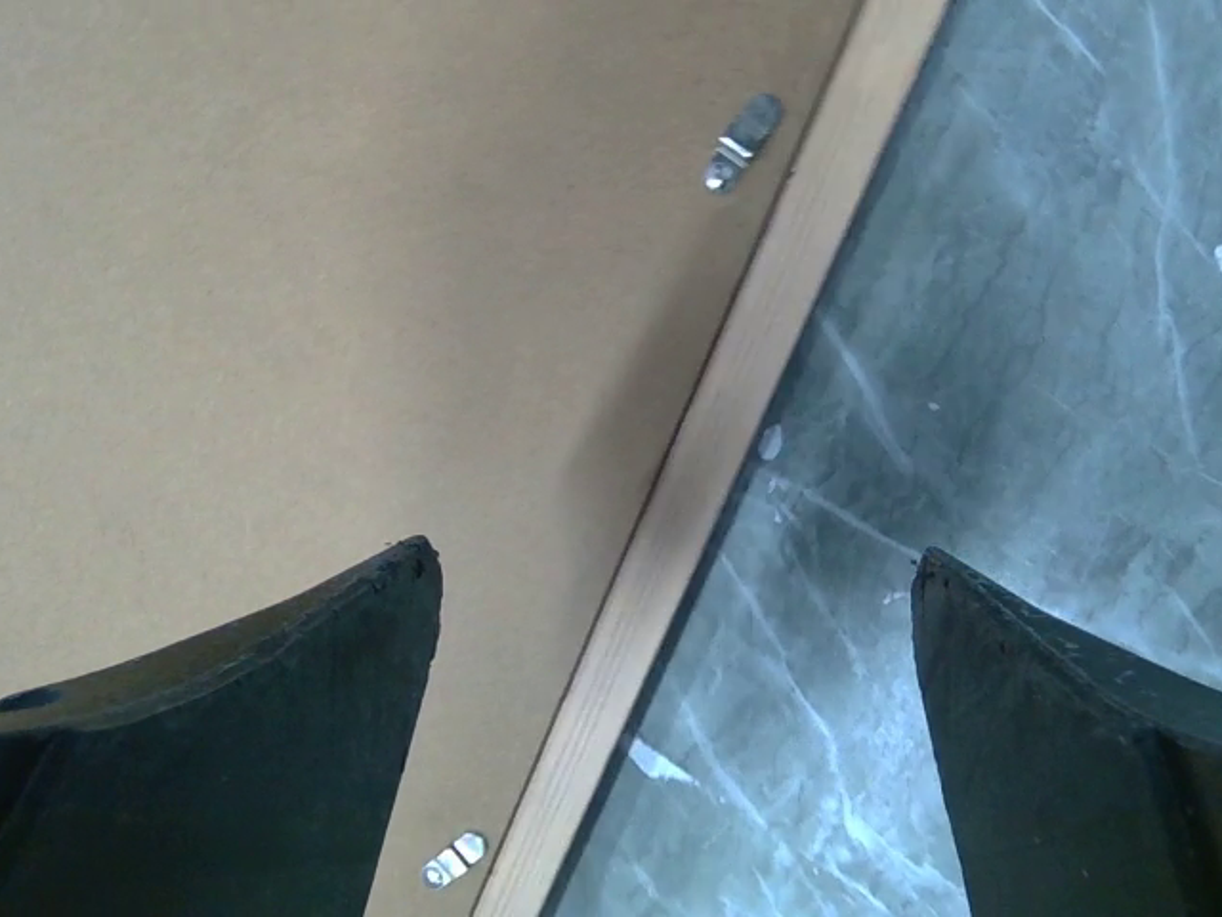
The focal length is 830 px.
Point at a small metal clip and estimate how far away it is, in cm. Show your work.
Location: (755, 125)
Opposite edges: (707, 186), (776, 99)
Apparent span = sqrt((776 - 707)^2 + (186 - 99)^2) = 111 px
Physical span: about 2.4 cm
Distance from the camera = focal length * physical span / apparent span = 830 * 2.4 / 111 = 17.9 cm
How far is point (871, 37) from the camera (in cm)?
17.0
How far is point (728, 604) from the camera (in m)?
0.203
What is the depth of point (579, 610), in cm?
20.4
